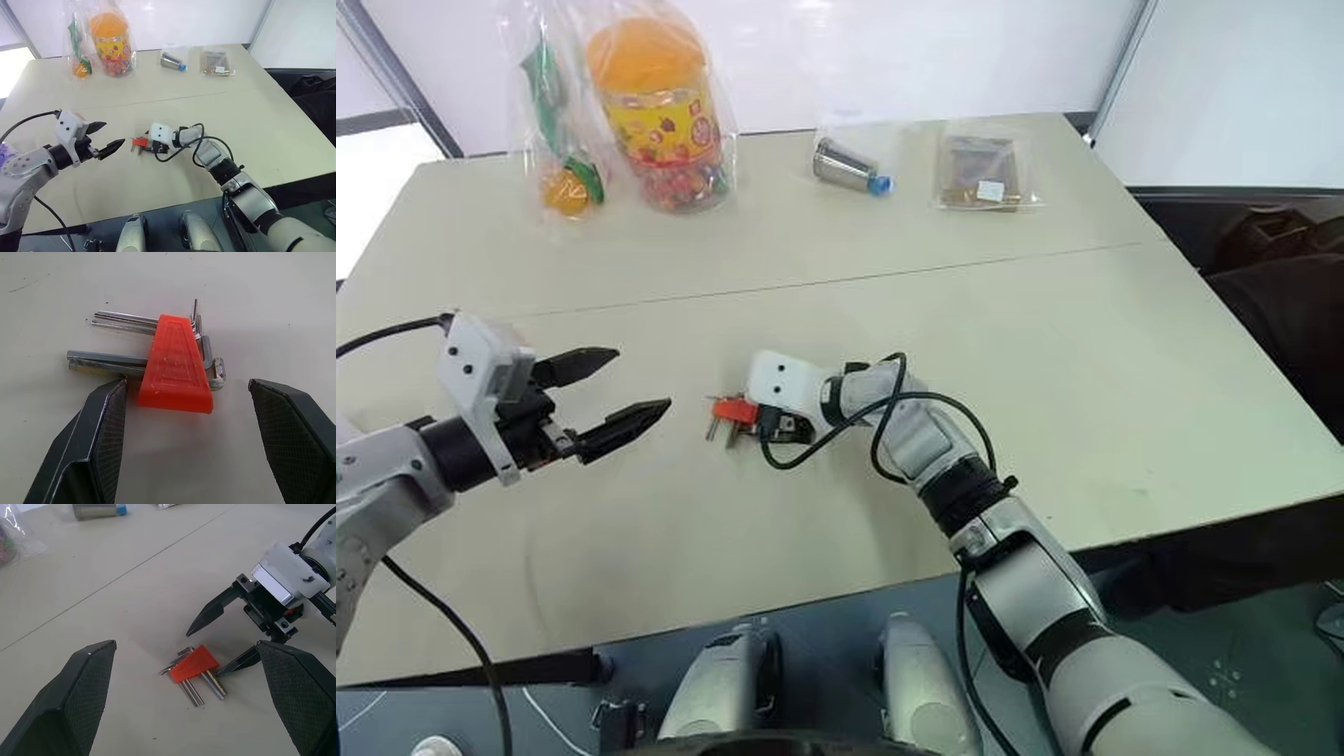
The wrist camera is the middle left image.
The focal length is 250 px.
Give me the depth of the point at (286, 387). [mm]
88 millimeters
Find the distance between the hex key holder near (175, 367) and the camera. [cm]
10.0 centimeters
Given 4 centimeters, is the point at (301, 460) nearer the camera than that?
no
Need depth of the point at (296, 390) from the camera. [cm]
8.2 centimeters
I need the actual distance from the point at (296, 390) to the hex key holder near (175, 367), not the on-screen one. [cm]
4.3 centimeters
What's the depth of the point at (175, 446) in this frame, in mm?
103 millimeters
